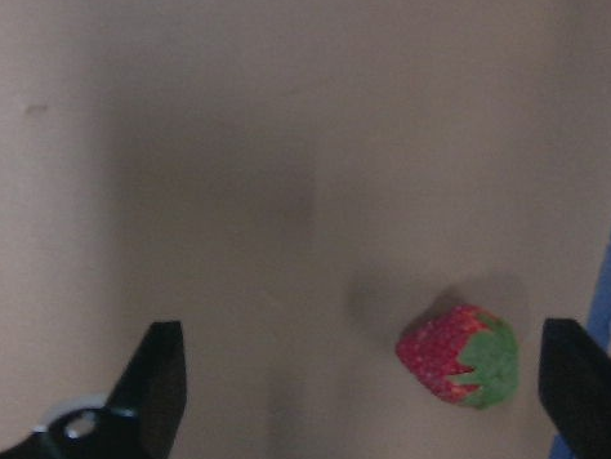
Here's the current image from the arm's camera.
- pixel (542, 249) further than 9 cm from cam
- Yes.
- Check whether pixel (143, 341) lies at a greater depth than pixel (56, 270).
- No.
- Which object has the greater depth, pixel (338, 348) or pixel (48, 10)?
- Pixel (338, 348).
- Is pixel (315, 41) at less than 30 cm from the camera?
- Yes.
- the depth at pixel (375, 40)? In cm, please.
- 17.2 cm.
- What's the length of the vector from pixel (143, 341) to pixel (375, 40)? In cm, please.
- 10.4 cm.
- Find the real distance, not the image one, between pixel (56, 270) and pixel (315, 41). In cm, please.
- 11.5 cm.
- How far is it from pixel (542, 249) over to pixel (48, 10)? In cm, please.
- 16.8 cm.
